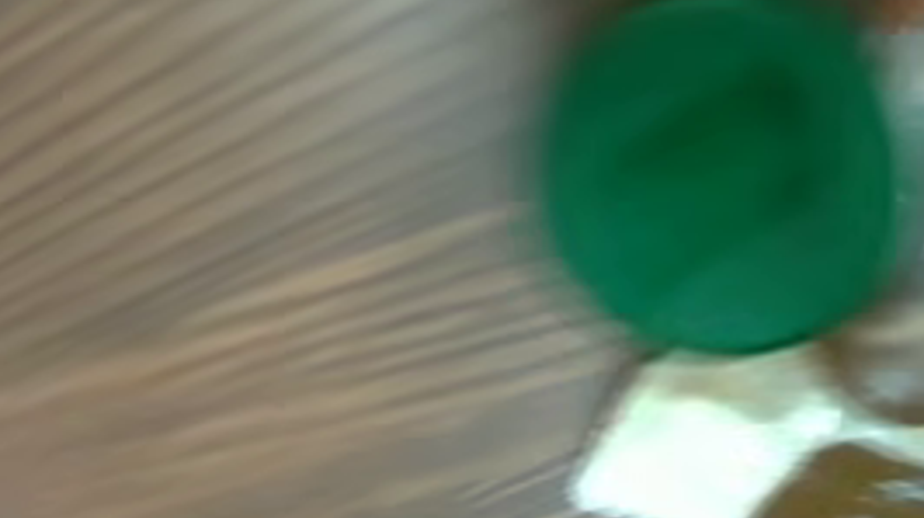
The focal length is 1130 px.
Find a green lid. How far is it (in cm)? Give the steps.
Pixel: (720, 144)
Endpoints: (548, 212), (885, 128)
Span in pixels = √((885 − 548)² + (212 − 128)²) = 347 px
True span ≈ 5.7 cm
Distance from the camera = focal length × true span / span in pixels = 1130 × 5.7 / 347 = 18.6 cm
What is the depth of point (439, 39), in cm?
27.1
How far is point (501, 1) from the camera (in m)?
0.266
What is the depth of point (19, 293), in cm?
31.1
